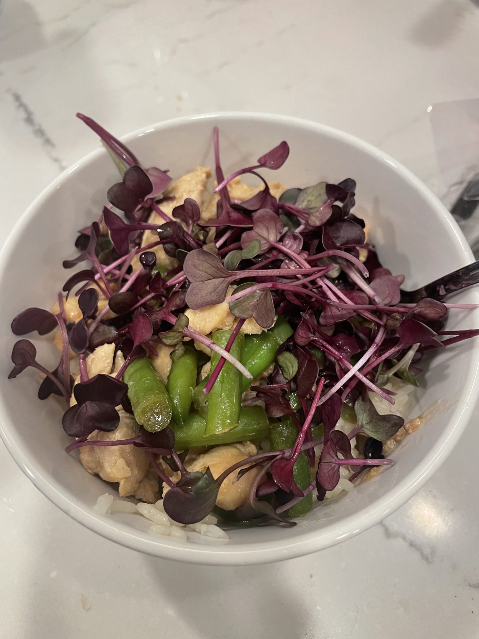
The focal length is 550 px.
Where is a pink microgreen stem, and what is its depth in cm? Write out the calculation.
Position in the image: (306, 423)
Edges: (291, 467), (324, 377)
Span in pixels = √((324 - 291)² + (467 - 377)²) = 96 px
Physical span ≈ 2.8 cm
Distance from the camera = focal length × physical span / span in pixels = 550 × 2.8 / 96 = 16.0 cm
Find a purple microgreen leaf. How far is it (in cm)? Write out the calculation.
Position in the image: (205, 279)
Edges: (202, 250), (207, 305)
Span in pixels = √((207 - 202)² + (305 - 250)²) = 55 px
Physical span ≈ 1.7 cm
Distance from the camera = focal length × physical span / span in pixels = 550 × 1.7 / 55 = 17.0 cm
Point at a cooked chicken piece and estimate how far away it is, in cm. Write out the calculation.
Position in the image: (179, 194)
Edges: (135, 270), (199, 166)
Span in pixels = √((199 - 135)² + (270 - 166)²) = 122 px
Physical span ≈ 4.7 cm
Distance from the camera = focal length × physical span / span in pixels = 550 × 4.7 / 122 = 21.2 cm
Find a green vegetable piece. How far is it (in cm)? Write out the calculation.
Position in the image: (225, 386)
Edges: (220, 431), (229, 330)
Span in pixels = √((229 - 220)² + (431 - 330)²) = 101 px
Physical span ≈ 3.1 cm
Distance from the camera = focal length × physical span / span in pixels = 550 × 3.1 / 101 = 16.9 cm
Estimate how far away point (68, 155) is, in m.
0.261
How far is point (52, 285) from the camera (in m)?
0.205
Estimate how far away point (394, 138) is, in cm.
26.5
